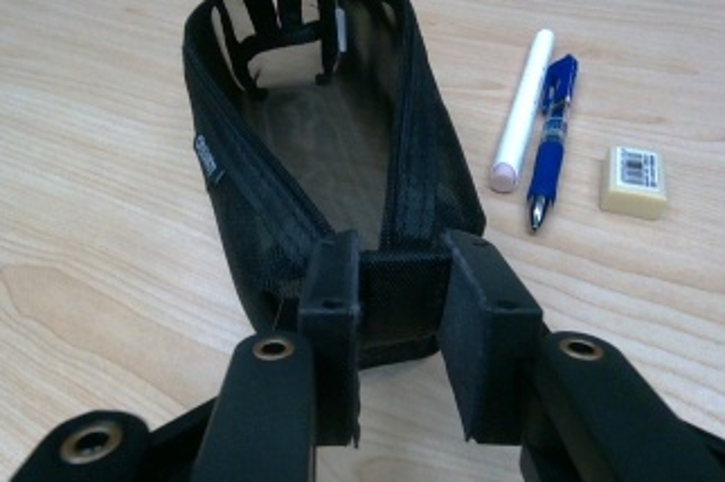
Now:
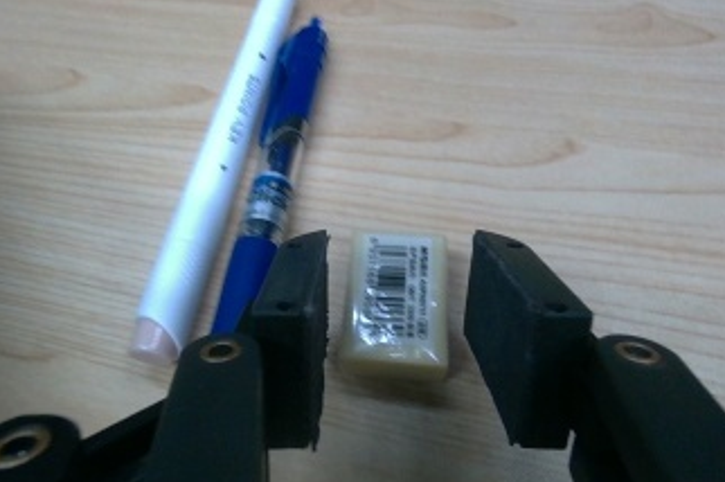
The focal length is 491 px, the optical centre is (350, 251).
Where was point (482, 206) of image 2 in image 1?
[677, 155]
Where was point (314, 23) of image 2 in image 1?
[568, 56]
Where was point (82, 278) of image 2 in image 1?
hidden
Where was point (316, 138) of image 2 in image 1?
[573, 114]
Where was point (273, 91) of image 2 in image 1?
[549, 86]
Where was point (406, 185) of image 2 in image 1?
[629, 141]
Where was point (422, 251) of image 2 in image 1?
[650, 157]
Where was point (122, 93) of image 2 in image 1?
[450, 80]
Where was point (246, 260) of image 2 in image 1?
[548, 153]
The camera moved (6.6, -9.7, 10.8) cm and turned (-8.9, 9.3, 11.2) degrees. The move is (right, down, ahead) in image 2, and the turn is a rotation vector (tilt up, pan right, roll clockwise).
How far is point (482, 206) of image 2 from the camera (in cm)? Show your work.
Match in image 1: (677, 155)
Lens distortion: small
Corrected for the turn = (677, 155) rotated by (8.9, -9.3, -11.2) degrees = (555, 32)
Disparity in y = 32 − 206 = -174 px
Pixels from centre = 32 − 251 = -219 px
Depth = (focal length × move down − pixels from centre × move ahead) / disparity = (491 × (-9.7) − (-219) × 10.8) / (-174) = (-4762.7 − (-2365.2)) / (-174) = -2397.5 / (-174) = 13.8 cm
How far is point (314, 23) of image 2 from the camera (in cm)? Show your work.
Match in image 1: (568, 56)
Lens distortion: small
Corrected for the turn = (568, 56) rotated by (8.9, -9.3, -11.2) degrees = (443, -59)
Disparity in x = 443 − 314 = 129 px
Pixels from centre = 443 − 350 = 93 px
Depth = (focal length × move right − pixels from centre × move ahead) / disparity = (491 × 6.6 − 93 × 10.8) / 129 = (3240.6 − 1004.4) / 129 = 2236.2 / 129 = 17.3 cm
